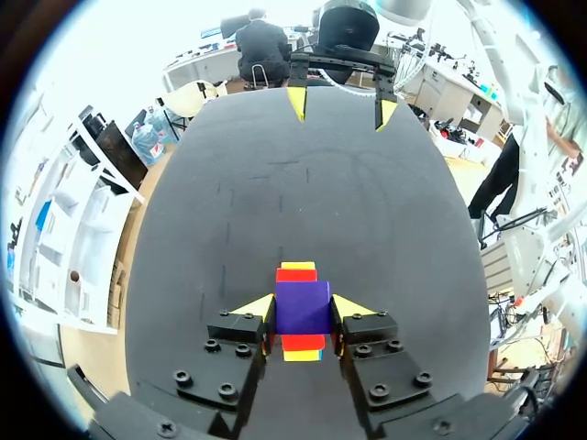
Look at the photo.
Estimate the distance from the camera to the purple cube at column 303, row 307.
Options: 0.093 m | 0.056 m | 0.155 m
0.093 m
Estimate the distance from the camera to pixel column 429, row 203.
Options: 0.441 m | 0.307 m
0.307 m
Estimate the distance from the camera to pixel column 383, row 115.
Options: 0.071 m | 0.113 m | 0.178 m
0.178 m
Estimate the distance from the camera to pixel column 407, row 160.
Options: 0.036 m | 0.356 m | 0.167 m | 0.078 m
0.356 m
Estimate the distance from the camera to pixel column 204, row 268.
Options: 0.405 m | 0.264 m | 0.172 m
0.264 m
